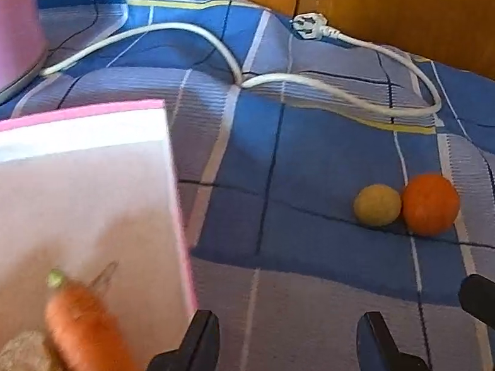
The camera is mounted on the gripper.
Would you say the yellow fruit at column 376, row 205 is wider than 0.013 metres? Answer in JSON.
Answer:
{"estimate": true}
If the yellow fruit at column 376, row 205 were slid to the carrot, which way would it move in the image, down or up? Answer in JSON.
Answer:
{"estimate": "down"}
To reach the carrot, which way would the yellow fruit at column 376, row 205 need to slide across the image, right or left? Answer in JSON.
Answer:
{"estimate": "left"}
